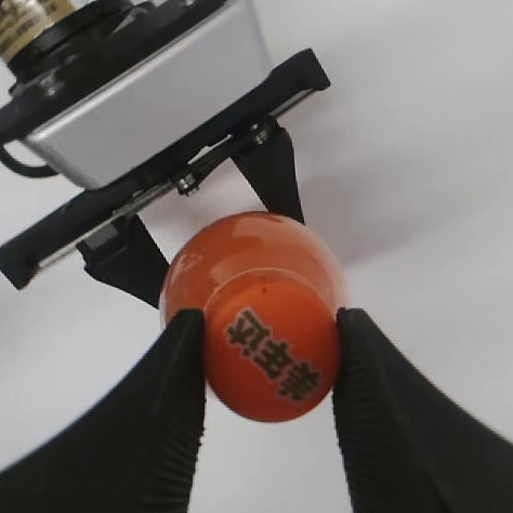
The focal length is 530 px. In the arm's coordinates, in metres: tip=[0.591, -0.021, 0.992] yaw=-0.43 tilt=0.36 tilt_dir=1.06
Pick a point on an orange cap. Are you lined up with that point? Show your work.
Orange cap: at (270, 356)
Spot straight below the gripper: (272, 351)
Offset right in the picture ≈ -0.001 m
Offset up in the picture ≈ 0.003 m
Picture right, in the arm's axes = (cos(yaw), sin(yaw)) = (cos(-0.43), sin(-0.43)) = (0.909, -0.417)
Picture up, in the arm's axes = (-sin(yaw), cos(yaw)) = (0.417, 0.909)
Move = offset right × picture right + offset up × picture up = -0.001 × (0.909, -0.417) + 0.003 × (0.417, 0.909) = (0.000, 0.003) m
Goal = tip + move = (0.591, -0.021) + (0.000, 0.003) = (0.591, -0.018) m
Distance to move = √(0.000² + 0.003²) = 0.003 m
Lined up (within 0.02 m)? 0.003 < 0.02, so yes
